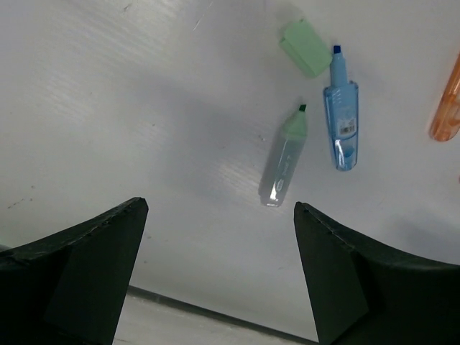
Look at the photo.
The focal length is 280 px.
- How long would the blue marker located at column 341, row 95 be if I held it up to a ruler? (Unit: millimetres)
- I'd say 108 mm.
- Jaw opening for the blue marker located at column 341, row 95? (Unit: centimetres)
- It's about 2.7 cm across.
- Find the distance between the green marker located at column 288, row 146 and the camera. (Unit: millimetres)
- Its depth is about 249 mm.
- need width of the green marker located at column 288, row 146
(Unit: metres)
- Probably around 0.025 m.
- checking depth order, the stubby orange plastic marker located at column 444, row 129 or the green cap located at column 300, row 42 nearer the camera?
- the green cap
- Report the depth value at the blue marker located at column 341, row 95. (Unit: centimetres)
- I'd say 23.0 cm.
